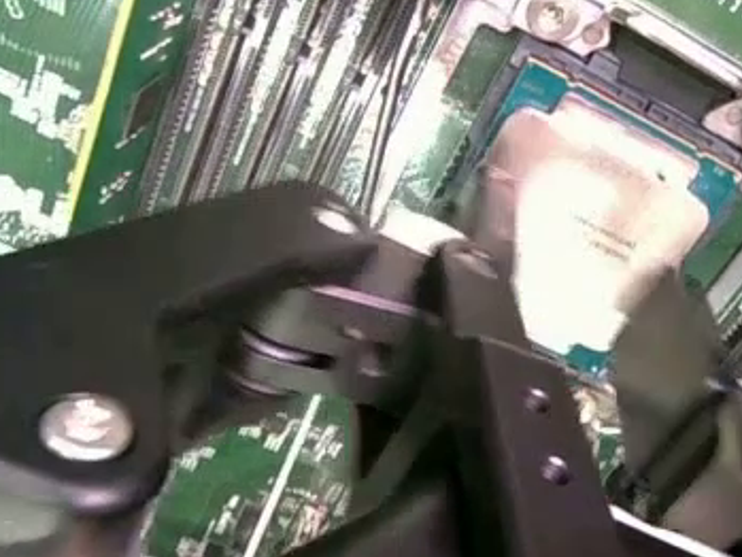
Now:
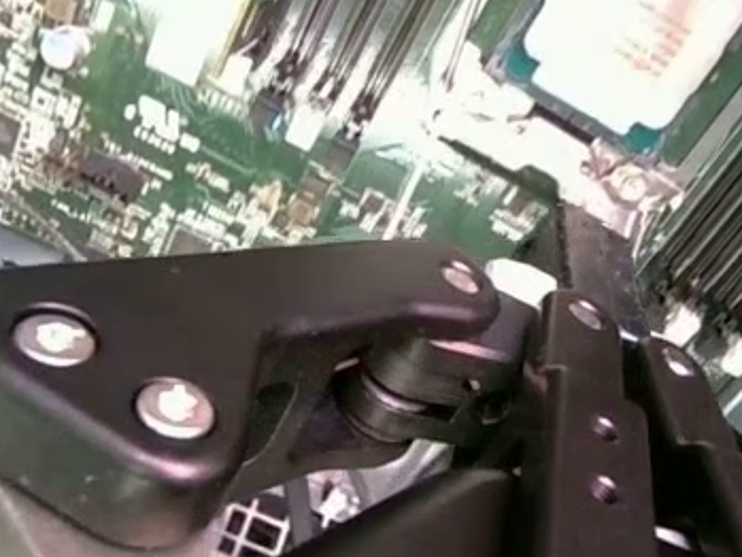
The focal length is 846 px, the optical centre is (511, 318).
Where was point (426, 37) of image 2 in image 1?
hidden
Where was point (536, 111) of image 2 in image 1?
hidden
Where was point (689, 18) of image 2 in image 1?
[633, 230]
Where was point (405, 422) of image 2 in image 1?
moved
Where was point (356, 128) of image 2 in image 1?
hidden
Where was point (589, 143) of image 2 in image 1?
hidden
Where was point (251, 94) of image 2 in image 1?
hidden
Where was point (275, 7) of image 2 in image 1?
hidden
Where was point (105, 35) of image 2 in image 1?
out of view
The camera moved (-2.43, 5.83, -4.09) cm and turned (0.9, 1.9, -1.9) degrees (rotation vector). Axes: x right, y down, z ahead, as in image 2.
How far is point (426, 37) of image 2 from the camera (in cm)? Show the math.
Match in image 1: hidden, so can't triangulate
Depth by eye ≈ 21.2 cm
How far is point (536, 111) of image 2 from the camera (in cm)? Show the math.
Match in image 1: hidden, so can't triangulate
Depth by eye ≈ 21.8 cm
